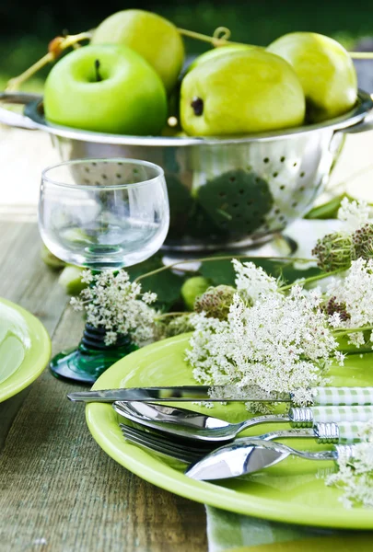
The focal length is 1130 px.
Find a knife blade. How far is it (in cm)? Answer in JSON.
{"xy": [180, 395], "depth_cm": 63.6}
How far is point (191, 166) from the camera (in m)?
0.828
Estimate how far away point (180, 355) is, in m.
0.697
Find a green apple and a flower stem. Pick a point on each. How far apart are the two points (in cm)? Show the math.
Green apple: pixel (241, 95), depth ≈ 81.7 cm
Flower stem: pixel (219, 258), depth ≈ 81.3 cm
Offset across the image ≈ 12.0 cm
Depth offset = 81.7 - 81.3 = 0.4 cm
Distance = √(offset across the image² + depth offset²) = √(12.0² + 0.4²) = 12.0 cm
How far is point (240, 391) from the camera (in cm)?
63.4
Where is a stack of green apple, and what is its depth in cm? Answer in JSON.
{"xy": [207, 86], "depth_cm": 82.5}
